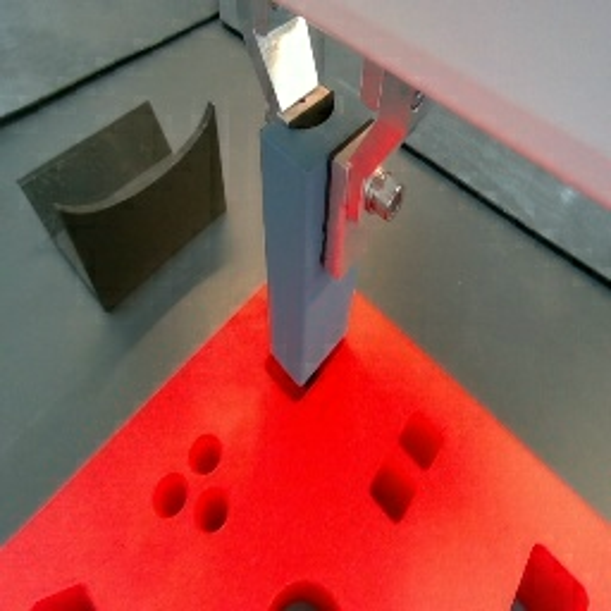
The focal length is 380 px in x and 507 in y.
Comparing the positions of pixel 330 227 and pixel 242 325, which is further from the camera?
pixel 242 325

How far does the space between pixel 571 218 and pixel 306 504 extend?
0.292 m

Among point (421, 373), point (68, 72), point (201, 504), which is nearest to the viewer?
point (201, 504)

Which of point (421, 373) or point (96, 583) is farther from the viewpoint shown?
point (421, 373)

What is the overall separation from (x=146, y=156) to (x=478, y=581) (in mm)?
337

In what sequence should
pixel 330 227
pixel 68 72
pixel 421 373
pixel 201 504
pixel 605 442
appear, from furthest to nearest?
pixel 68 72 → pixel 605 442 → pixel 421 373 → pixel 201 504 → pixel 330 227

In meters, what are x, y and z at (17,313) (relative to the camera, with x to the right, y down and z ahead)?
(-0.206, 0.003, 0.271)

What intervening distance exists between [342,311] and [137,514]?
118 mm

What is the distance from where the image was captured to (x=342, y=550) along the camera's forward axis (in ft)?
0.526

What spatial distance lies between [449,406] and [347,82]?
30.6 cm

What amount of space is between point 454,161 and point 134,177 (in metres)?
0.294

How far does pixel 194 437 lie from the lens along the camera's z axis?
18.1cm

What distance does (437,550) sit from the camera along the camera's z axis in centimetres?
16.1

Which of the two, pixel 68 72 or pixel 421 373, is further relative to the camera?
pixel 68 72

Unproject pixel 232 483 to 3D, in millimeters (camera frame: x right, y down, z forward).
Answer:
(-30, 61, 172)

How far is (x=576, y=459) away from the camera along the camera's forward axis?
233 millimetres

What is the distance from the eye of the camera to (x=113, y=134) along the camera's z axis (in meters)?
0.318

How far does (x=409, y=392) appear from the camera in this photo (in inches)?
7.74

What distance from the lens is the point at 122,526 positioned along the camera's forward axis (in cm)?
16.2

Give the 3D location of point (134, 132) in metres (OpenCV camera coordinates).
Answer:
(-0.144, -0.116, 0.328)

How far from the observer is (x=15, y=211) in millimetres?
320

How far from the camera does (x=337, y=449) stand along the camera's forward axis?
7.12 inches

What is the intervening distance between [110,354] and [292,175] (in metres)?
0.192
